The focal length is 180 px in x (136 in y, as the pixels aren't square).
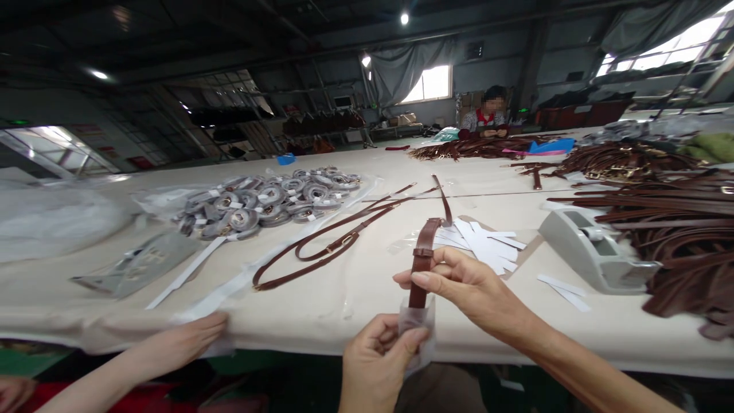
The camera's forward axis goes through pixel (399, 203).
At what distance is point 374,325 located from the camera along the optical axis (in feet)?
0.69

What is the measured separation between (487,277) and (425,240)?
8.0 cm

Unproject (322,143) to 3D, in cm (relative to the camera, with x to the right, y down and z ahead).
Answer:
(-155.1, -161.5, 372.5)

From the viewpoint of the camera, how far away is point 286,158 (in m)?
1.78

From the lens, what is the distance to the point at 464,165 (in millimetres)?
1087

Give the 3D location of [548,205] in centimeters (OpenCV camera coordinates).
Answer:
(49.0, 0.9, 60.4)

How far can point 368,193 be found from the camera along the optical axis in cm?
84.4

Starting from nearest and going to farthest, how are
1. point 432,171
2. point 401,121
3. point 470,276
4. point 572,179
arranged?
1. point 470,276
2. point 572,179
3. point 432,171
4. point 401,121

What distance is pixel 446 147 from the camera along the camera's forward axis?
1282 millimetres

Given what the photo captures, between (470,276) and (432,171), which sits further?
(432,171)

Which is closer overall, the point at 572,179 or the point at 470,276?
the point at 470,276

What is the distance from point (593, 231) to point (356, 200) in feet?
2.36

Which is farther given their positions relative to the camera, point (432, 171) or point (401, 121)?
point (401, 121)

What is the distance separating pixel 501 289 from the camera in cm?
17.2

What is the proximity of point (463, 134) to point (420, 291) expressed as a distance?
189.4cm

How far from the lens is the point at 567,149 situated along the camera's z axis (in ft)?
3.35

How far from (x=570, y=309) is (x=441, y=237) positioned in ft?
0.95

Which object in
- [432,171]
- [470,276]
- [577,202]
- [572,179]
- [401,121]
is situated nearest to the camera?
[470,276]

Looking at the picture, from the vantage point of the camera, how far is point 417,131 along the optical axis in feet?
19.09

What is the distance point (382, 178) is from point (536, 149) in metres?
0.94

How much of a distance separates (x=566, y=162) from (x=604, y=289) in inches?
31.21

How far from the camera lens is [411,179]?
3.167ft

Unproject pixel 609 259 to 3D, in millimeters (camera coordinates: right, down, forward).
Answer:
(390, 138, 341)
